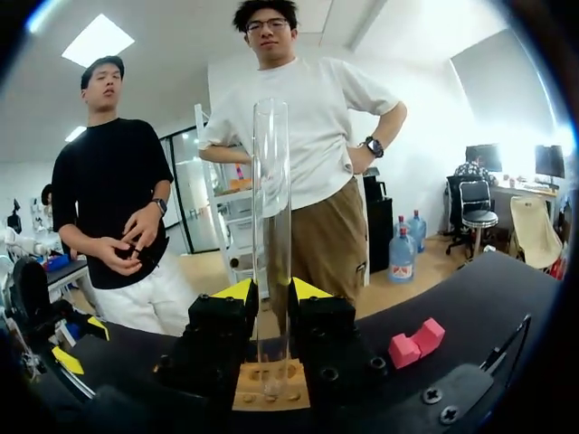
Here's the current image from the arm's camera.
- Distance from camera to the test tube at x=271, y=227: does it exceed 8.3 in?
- no
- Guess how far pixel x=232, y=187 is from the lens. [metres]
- Maybe 1.411 m.
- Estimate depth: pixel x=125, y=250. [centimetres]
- Roughly 37.1 cm.
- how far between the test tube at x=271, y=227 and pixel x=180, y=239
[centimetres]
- About 384.0 cm.
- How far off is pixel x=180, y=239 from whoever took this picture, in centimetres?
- Estimated at 337.9 cm.
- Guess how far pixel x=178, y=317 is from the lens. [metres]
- The camera is 0.537 m from pixel x=178, y=317.
